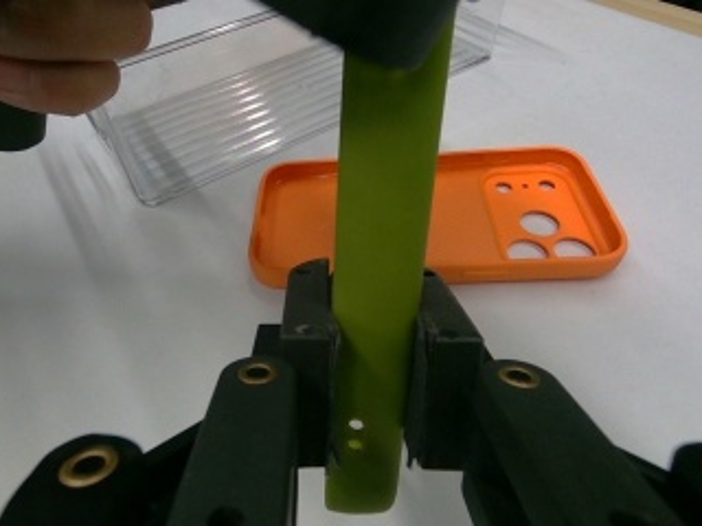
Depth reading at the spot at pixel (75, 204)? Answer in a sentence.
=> That's 0.240 m.
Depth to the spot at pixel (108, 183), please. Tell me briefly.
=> Roughly 0.251 m.
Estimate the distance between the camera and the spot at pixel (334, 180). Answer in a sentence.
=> It's roughly 0.243 m from the lens.
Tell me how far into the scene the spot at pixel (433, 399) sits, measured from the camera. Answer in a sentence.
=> I'd say 0.072 m.
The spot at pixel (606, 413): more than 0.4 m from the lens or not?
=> Nope.
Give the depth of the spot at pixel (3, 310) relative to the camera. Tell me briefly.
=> Somewhere near 0.196 m.
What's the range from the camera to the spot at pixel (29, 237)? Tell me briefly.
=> 0.226 m or so.
